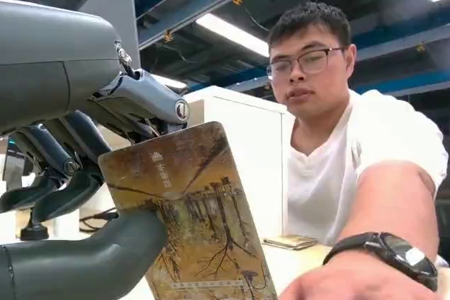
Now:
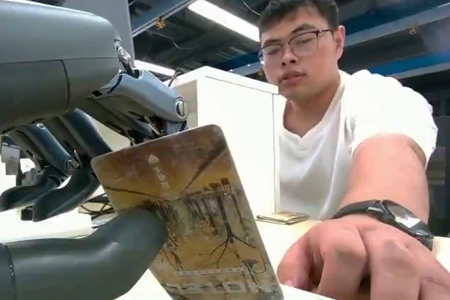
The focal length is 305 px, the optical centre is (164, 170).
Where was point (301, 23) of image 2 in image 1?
[311, 40]
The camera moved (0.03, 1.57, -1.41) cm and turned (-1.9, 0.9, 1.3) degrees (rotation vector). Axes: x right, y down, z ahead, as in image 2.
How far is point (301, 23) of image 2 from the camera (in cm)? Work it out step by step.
Match in image 1: (311, 40)
Lens distortion: small
Corrected for the turn = (311, 40) rotated by (1.9, -0.9, -1.3) degrees = (304, 26)
Disparity in x = 304 - 301 = 3 px, too small to triangulate
Estimated depth ≈ 55.5 cm
